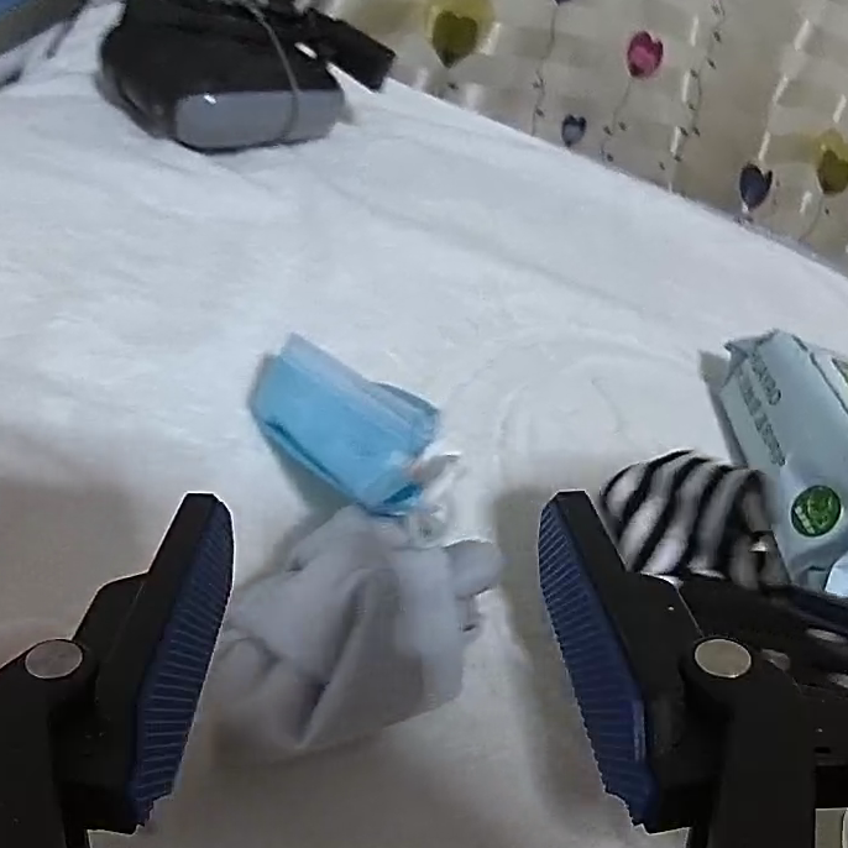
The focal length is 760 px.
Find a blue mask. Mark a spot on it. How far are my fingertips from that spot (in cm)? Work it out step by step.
Where the fingertips would meet: at (379, 512), depth: about 13.1 cm
Blue mask: at (357, 433), depth: about 22.1 cm
Ahead = object depth - fingertip depth = 22.1 - 13.1 = 9.0 cm
Right of the fingertips: about -0.7 cm
Down from the fingertips: about 0.0 cm
Total distance = sqrt(ahead^2 + right^2 + down^2) = sqrt(9.0^2 + (-0.7)^2 + 0.0^2) = 9.0 cm
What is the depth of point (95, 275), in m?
0.30
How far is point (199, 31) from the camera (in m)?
0.38
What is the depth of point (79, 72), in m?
0.44
